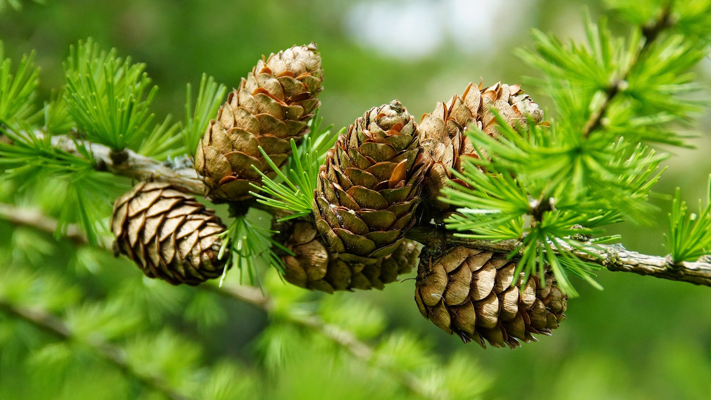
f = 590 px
Operator: width check, the tan pine cone at x=371, y=184 vs 0.05 meters: is it wider
Write 1 for yes and 0 for no.
Robot: 0
Operator: longest dimension the tan pine cone at x=371, y=184
Robot: Best guess, 0.032 meters.
Operator: How long is it, the larch cone cluster?
Robot: Estimated 0.091 meters.
Operator: In this image, which is closer: the green pine needle at x=108, y=97 or the tan pine cone at x=371, y=184?
Robot: Pretty sure it's the tan pine cone.
